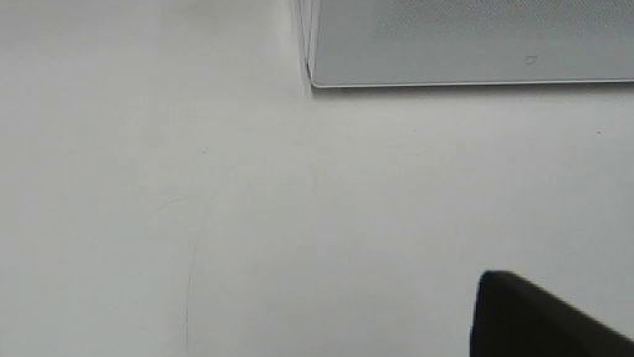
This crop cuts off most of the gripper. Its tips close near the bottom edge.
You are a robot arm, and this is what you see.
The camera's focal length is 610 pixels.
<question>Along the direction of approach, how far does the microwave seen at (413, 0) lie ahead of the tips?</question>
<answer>Roughly 38.3 cm.</answer>
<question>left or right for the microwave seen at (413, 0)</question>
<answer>Right.</answer>
